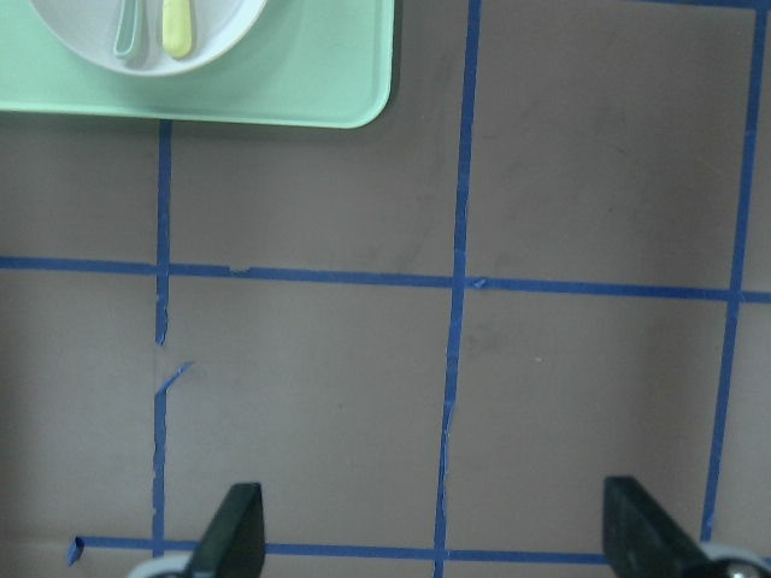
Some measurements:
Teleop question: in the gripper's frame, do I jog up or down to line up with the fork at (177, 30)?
up

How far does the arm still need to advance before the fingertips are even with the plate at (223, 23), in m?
0.299

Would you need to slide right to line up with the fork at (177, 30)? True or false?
False.

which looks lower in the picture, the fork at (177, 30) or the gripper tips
The gripper tips.

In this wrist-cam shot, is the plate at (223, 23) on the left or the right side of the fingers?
left

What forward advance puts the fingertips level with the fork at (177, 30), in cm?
29.2

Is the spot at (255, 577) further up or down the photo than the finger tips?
Down.

